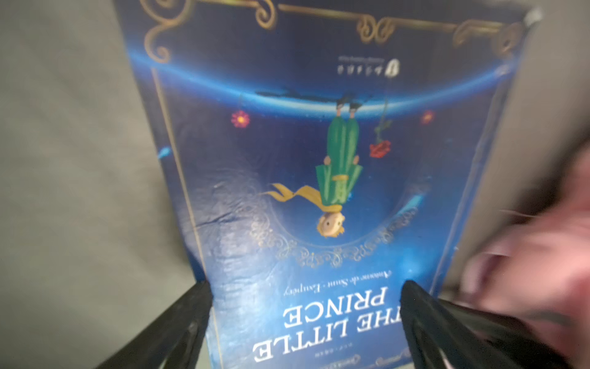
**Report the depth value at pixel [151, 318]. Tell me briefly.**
From the viewpoint of this photo, pixel [151, 318] is 9.8 cm away.

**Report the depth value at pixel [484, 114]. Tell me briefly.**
From the viewpoint of this photo, pixel [484, 114] is 9.8 cm away.

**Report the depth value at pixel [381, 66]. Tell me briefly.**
From the viewpoint of this photo, pixel [381, 66] is 7.6 cm away.

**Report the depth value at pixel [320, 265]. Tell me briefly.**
From the viewpoint of this photo, pixel [320, 265] is 10.1 cm away.

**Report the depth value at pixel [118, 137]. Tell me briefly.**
From the viewpoint of this photo, pixel [118, 137] is 6.7 cm away.

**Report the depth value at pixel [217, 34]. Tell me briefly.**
From the viewpoint of this photo, pixel [217, 34] is 6.1 cm away.

